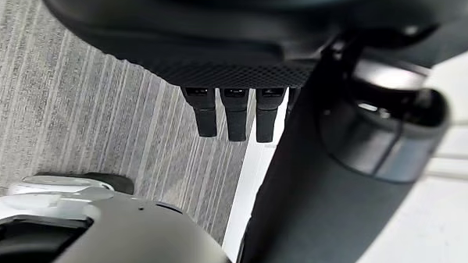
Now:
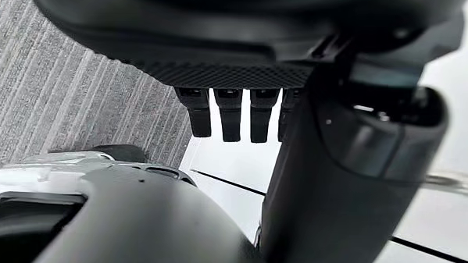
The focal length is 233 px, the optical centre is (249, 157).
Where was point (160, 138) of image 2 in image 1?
hidden
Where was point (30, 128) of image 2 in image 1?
[135, 124]
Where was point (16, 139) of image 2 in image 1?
[126, 134]
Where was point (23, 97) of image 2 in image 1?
[127, 97]
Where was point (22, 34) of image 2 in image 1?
hidden
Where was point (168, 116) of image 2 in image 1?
hidden
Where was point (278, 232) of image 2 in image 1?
on the gripper
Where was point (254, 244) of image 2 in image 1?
on the gripper
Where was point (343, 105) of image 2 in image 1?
on the gripper
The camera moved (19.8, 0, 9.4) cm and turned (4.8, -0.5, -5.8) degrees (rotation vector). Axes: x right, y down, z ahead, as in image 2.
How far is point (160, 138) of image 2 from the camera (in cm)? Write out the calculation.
In image 1: hidden, so can't triangulate
Depth by eye ≈ 62.2 cm
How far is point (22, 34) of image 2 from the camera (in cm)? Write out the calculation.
In image 1: hidden, so can't triangulate
Depth by eye ≈ 47.0 cm
